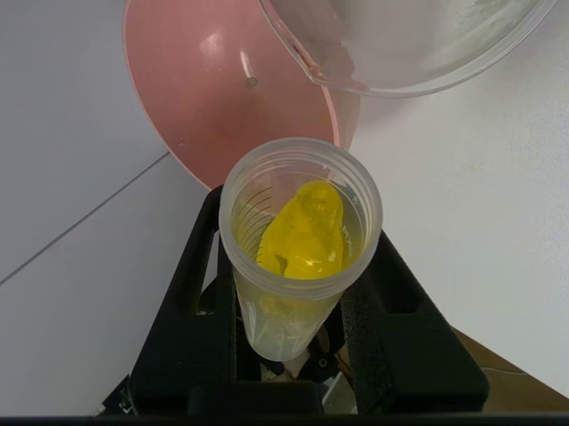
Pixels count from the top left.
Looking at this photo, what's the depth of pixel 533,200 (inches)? I'd say 9.1 in.
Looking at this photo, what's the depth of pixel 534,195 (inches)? I'd say 9.0 in.
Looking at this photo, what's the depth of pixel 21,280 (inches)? I'd say 12.7 in.
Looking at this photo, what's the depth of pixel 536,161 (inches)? I'd say 8.5 in.
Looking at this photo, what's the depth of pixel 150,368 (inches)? I'd say 2.6 in.
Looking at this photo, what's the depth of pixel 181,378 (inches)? I'd say 2.6 in.
